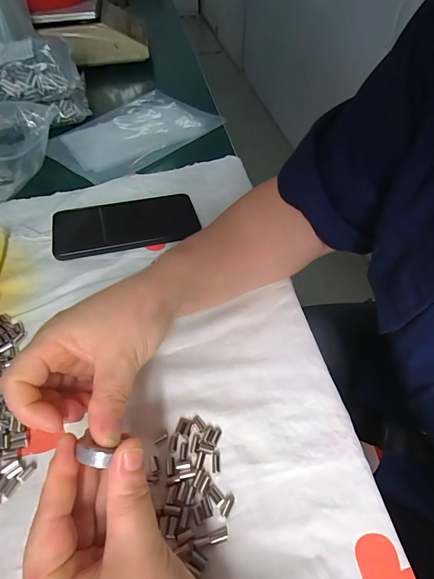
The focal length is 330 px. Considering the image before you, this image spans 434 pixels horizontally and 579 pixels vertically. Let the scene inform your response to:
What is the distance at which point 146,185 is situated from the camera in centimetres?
45.8

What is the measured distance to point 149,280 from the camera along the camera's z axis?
22.4 centimetres

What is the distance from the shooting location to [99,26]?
68.7 centimetres

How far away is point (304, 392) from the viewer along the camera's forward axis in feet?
0.856

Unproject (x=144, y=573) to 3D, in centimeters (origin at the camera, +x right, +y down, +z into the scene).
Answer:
(-3.1, 12.0, 13.9)

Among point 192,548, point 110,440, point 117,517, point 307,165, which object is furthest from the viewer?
point 307,165

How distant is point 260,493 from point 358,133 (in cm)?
26.3

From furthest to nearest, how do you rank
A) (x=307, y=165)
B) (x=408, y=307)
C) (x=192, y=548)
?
(x=307, y=165) > (x=408, y=307) > (x=192, y=548)

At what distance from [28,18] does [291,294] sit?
0.758 m

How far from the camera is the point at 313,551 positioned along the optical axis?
19.7 centimetres

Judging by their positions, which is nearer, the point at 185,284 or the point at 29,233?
the point at 185,284

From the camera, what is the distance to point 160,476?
8.79 inches

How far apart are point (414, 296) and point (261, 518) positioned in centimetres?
17.9

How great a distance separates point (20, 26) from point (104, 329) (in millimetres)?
722

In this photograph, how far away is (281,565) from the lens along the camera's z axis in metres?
0.194

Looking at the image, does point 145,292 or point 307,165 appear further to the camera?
point 307,165

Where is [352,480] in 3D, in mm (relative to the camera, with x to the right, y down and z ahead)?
(91, 128, 221)

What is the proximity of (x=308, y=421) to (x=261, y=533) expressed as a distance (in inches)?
3.13

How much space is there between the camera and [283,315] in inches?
12.20

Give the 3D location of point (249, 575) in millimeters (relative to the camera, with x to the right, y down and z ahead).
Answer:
(19, 166, 191)

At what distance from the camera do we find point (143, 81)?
0.783 m

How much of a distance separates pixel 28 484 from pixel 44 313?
148mm

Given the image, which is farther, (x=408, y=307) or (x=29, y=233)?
(x=29, y=233)
